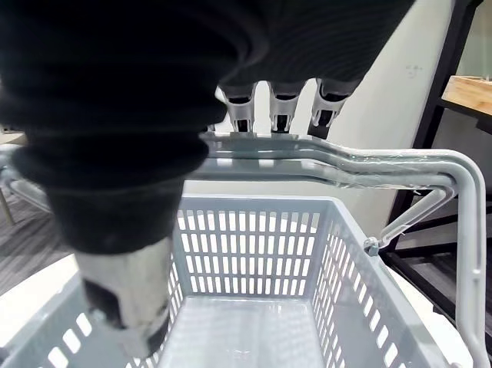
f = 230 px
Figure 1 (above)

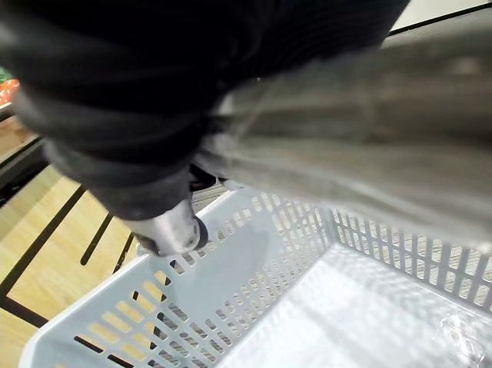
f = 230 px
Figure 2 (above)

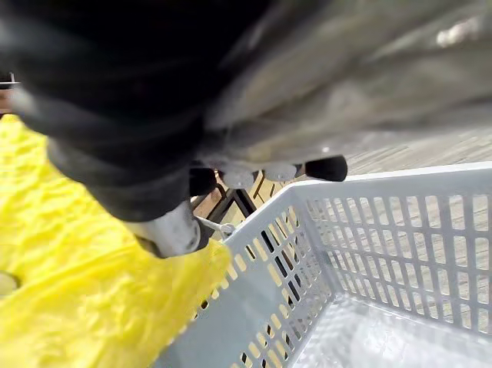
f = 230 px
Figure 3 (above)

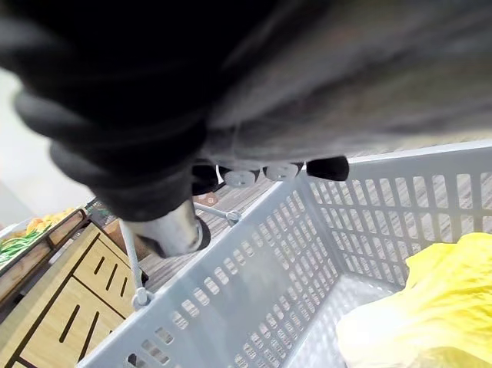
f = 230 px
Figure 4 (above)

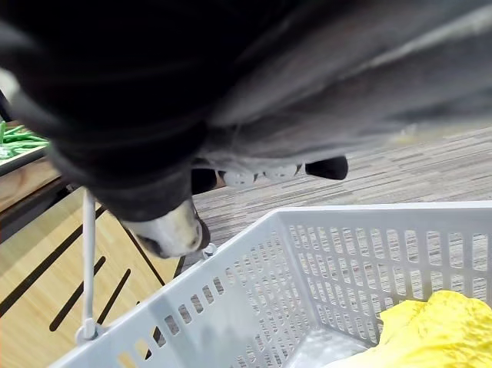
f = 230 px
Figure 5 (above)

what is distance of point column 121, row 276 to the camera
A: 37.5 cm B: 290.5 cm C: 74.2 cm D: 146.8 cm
C: 74.2 cm
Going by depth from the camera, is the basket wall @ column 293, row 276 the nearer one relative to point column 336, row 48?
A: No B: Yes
A: No
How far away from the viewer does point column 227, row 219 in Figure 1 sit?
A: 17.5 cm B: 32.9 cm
B: 32.9 cm
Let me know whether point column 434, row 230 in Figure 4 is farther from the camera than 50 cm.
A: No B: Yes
A: No
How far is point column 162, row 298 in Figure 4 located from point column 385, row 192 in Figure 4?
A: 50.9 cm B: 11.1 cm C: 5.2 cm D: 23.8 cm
D: 23.8 cm
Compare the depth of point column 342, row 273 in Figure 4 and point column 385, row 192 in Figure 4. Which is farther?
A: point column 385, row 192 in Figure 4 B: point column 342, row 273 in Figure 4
B: point column 342, row 273 in Figure 4
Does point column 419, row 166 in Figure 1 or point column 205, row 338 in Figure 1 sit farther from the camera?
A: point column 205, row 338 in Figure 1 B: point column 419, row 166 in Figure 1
A: point column 205, row 338 in Figure 1
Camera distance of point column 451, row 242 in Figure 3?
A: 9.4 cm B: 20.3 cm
B: 20.3 cm
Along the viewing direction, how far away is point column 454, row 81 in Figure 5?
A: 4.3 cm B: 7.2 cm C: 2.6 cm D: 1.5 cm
A: 4.3 cm
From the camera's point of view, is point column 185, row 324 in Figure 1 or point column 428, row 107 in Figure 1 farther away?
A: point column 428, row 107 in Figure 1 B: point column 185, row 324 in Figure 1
A: point column 428, row 107 in Figure 1
